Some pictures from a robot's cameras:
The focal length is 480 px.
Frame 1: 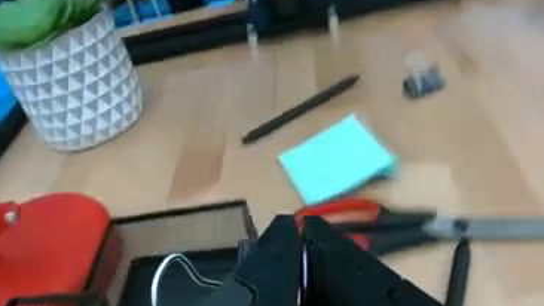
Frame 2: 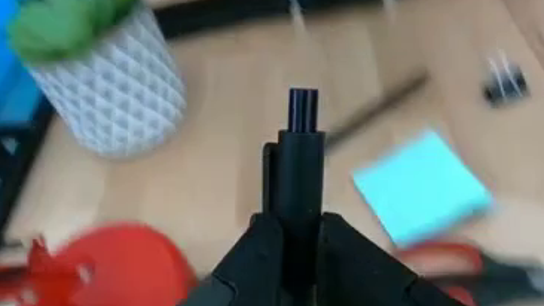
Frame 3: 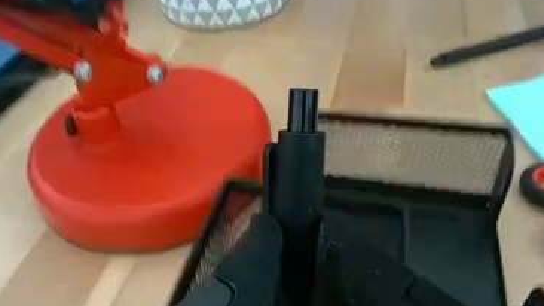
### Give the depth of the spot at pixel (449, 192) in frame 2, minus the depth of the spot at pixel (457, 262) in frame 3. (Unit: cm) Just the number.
13.6

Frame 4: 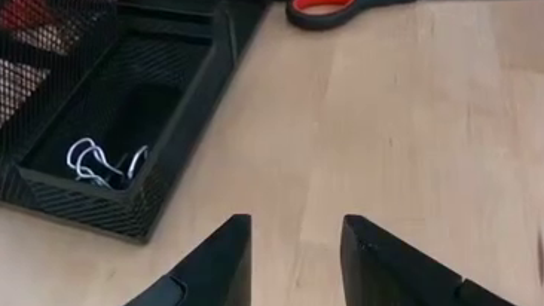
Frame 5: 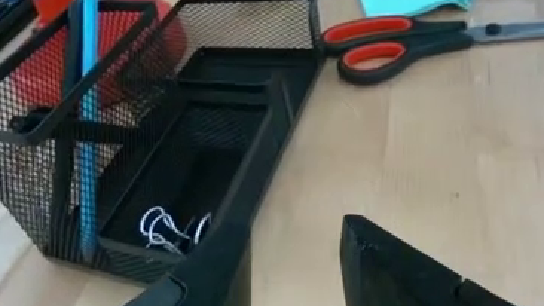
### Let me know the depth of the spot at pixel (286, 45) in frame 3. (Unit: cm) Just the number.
40.5

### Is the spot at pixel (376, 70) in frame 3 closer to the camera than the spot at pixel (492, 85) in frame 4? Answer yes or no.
no

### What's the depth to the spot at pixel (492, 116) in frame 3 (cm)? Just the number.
32.0

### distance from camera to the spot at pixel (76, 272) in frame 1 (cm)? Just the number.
33.6

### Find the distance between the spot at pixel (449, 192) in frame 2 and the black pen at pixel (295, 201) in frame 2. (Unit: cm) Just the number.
29.7

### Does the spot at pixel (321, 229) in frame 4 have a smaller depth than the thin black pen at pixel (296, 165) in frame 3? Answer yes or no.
no

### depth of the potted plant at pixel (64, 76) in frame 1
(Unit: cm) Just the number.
47.1

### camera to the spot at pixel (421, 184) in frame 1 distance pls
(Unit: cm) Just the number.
37.1

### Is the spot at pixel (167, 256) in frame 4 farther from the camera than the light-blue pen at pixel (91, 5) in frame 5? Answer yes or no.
no

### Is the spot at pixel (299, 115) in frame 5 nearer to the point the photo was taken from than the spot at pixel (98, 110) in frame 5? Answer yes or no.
no

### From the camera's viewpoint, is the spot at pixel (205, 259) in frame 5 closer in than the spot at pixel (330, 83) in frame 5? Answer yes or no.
yes

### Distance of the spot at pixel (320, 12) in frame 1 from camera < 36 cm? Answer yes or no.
no

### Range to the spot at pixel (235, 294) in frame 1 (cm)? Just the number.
6.8

